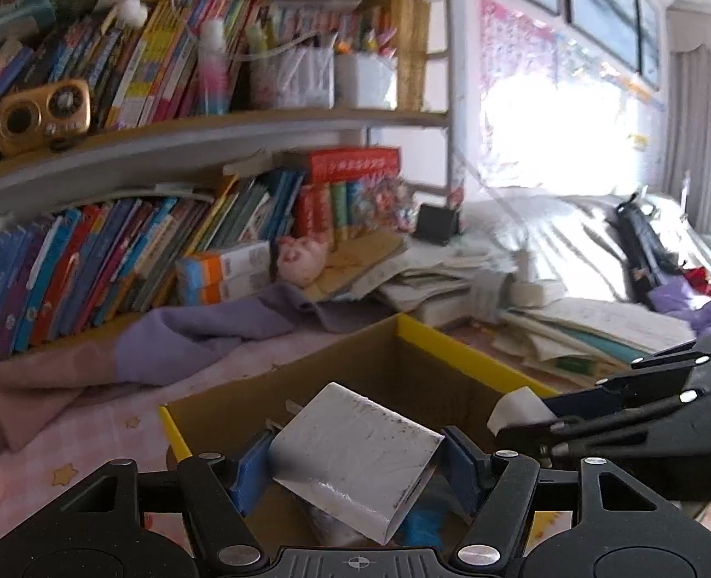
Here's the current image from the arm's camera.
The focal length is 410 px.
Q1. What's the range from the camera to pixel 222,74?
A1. 53.8 cm

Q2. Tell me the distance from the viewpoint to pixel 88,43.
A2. 42.8 cm

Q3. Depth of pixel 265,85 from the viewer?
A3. 55.5 cm

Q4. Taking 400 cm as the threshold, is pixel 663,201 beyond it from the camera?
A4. No

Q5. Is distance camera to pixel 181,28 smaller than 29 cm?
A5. No

